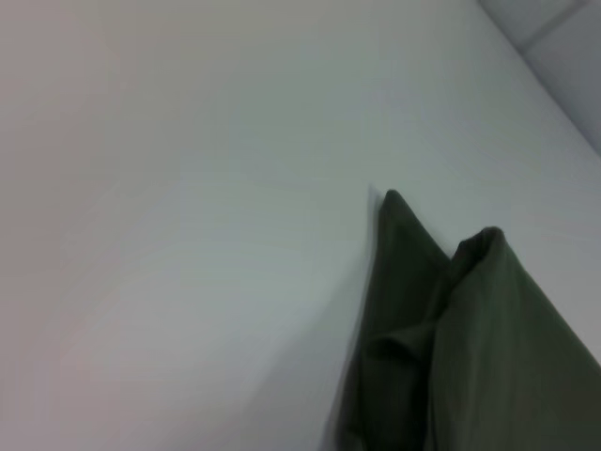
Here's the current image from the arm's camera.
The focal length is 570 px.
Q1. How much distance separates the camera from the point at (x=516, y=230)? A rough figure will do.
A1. It's 491 millimeters away.

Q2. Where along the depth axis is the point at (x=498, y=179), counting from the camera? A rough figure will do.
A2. Roughly 532 millimeters.

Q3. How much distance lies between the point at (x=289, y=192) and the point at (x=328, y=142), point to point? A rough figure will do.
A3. Around 66 millimeters.

